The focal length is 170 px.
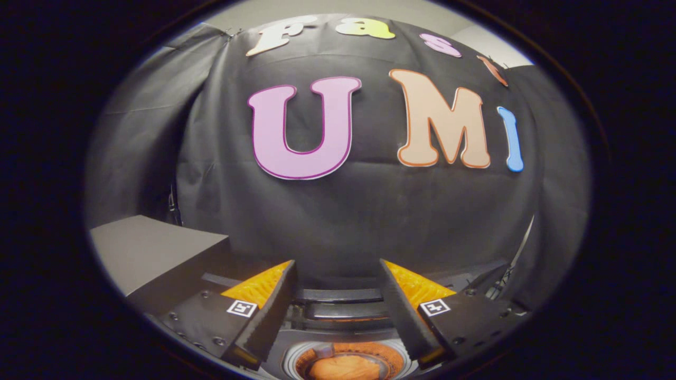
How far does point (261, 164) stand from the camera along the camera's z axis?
40.6 centimetres

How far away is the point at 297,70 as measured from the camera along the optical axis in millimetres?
353

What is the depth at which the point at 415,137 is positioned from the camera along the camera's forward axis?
0.37 meters

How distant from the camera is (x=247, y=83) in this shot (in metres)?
0.37

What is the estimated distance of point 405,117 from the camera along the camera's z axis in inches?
14.41

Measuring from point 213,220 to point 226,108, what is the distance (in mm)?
408

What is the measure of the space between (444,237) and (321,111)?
521 mm

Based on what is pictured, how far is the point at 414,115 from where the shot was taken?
1.164 ft

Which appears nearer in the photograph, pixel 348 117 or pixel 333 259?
pixel 348 117

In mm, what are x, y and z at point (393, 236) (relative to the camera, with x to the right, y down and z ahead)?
(136, 118, 432)

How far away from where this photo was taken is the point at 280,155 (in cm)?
39.8

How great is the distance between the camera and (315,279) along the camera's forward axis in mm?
467

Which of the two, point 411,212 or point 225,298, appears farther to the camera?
point 411,212

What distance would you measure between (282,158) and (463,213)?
534mm

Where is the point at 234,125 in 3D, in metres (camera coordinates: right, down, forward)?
(-0.313, -0.238, 0.394)

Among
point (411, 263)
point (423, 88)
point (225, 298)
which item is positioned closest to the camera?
point (225, 298)

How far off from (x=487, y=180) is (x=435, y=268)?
365 millimetres
